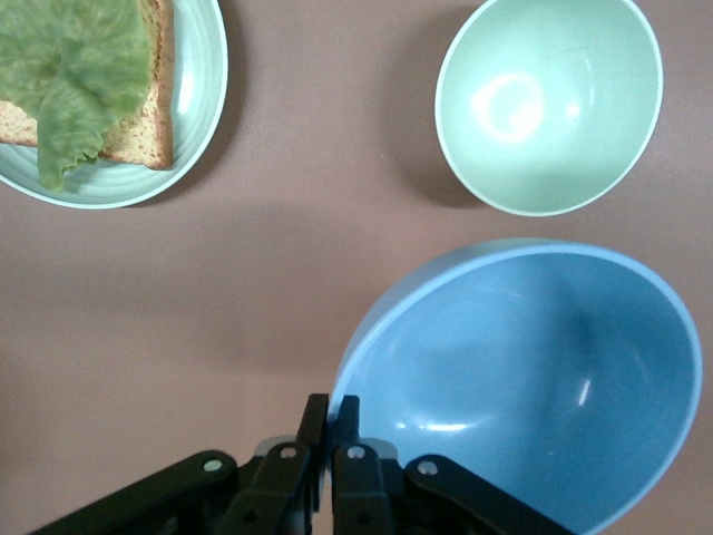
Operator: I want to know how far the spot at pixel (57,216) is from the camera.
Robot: approx. 12.8 inches
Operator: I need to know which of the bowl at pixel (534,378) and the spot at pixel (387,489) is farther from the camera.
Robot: the bowl at pixel (534,378)
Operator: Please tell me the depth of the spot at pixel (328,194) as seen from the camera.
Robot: approx. 12.7 inches
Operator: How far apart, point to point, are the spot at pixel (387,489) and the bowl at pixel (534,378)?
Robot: approx. 4.2 inches
